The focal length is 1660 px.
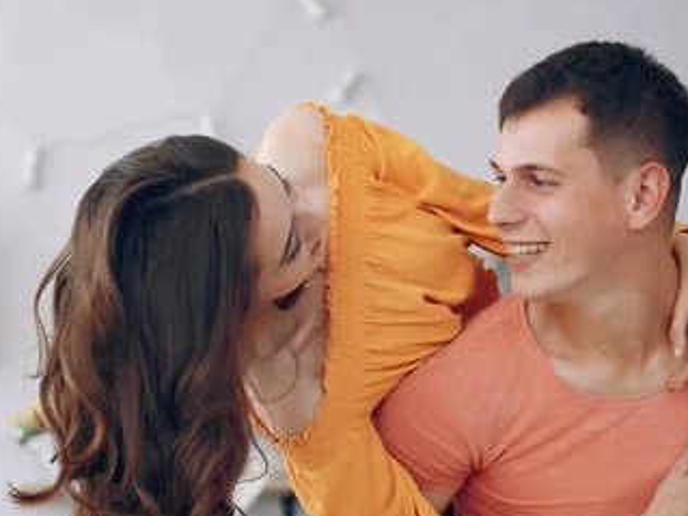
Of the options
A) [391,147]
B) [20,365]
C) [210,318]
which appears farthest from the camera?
[20,365]

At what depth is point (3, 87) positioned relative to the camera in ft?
15.3

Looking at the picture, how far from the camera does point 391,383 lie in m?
1.92

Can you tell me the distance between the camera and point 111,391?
1746 millimetres

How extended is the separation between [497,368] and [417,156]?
0.30 metres

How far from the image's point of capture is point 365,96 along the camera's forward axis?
16.0 feet

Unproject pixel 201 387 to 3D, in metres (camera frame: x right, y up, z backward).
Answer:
(-0.15, -0.13, -1.71)

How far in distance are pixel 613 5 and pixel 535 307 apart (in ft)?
10.8

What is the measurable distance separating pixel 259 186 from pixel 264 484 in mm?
2653

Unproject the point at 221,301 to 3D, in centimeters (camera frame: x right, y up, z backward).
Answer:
(-13, -4, -170)

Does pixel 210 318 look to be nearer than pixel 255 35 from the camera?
Yes

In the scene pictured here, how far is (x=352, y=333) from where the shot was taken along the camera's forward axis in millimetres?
1893

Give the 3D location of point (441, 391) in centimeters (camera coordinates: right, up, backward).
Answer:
(11, -15, -190)

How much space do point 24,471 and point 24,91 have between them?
1.06 metres

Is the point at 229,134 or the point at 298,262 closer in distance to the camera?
the point at 298,262

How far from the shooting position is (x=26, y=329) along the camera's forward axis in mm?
4543

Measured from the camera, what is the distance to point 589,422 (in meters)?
1.92

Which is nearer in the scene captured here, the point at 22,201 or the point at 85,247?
the point at 85,247

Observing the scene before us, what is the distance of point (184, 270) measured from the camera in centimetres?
169

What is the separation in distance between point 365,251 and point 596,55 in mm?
349

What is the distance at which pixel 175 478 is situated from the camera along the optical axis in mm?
1770

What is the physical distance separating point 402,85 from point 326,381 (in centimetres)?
311

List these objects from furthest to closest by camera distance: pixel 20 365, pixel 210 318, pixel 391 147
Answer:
pixel 20 365 → pixel 391 147 → pixel 210 318
